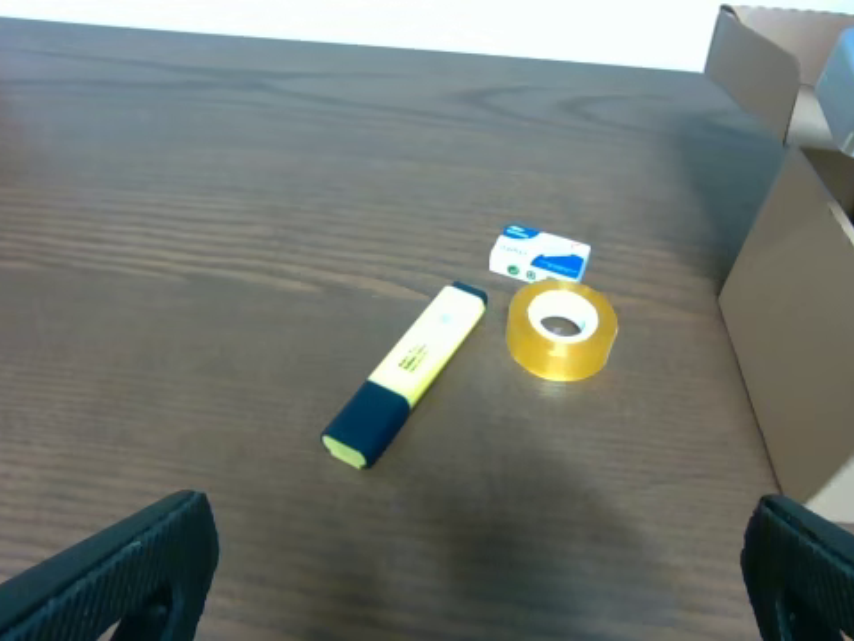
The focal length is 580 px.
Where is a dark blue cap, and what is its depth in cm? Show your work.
Location: (369, 419)
Edge pixels: (339, 459), (394, 393)
Apparent span = √((394 - 339)² + (459 - 393)²) = 86 px
True span ≈ 3.6 cm
Distance = focal length · true span / apparent span = 580 · 3.6 / 86 = 24.3 cm
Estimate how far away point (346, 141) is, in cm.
43.4
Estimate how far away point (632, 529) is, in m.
0.236
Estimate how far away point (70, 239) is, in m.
0.340
